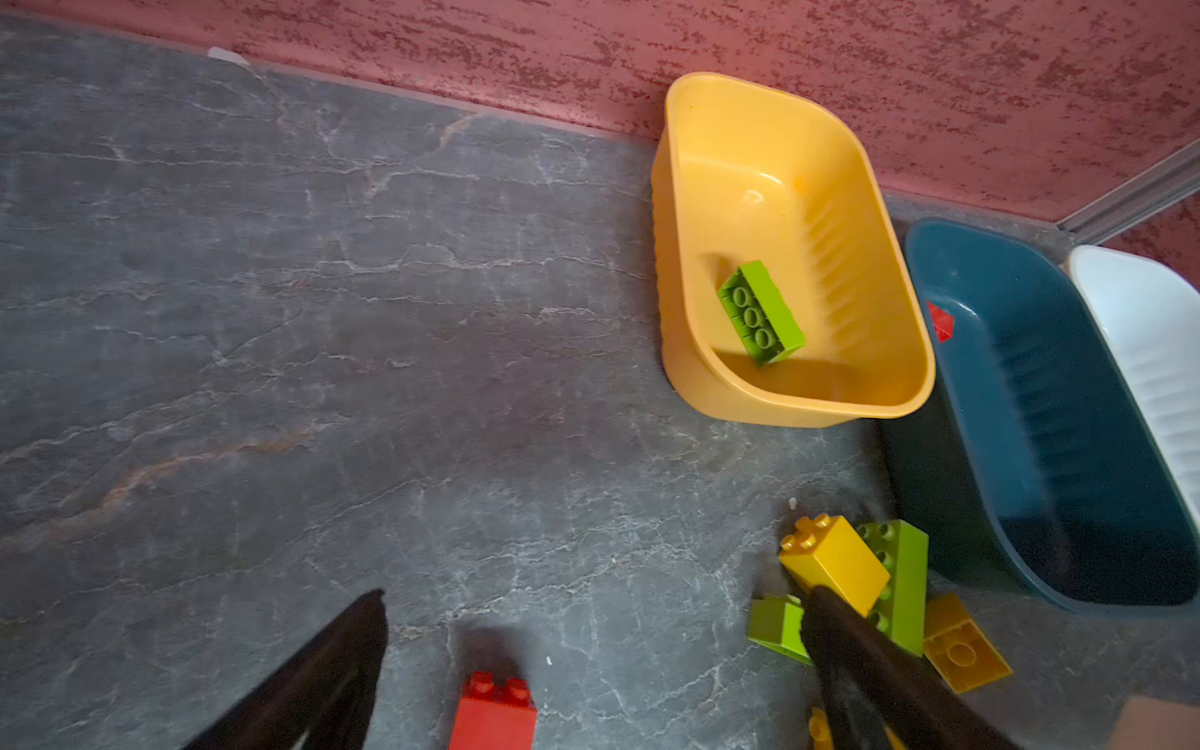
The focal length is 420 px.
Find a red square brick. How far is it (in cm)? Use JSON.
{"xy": [493, 710], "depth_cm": 16.9}
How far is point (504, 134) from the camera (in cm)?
33.1
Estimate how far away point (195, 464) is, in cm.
20.2
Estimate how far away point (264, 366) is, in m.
0.225
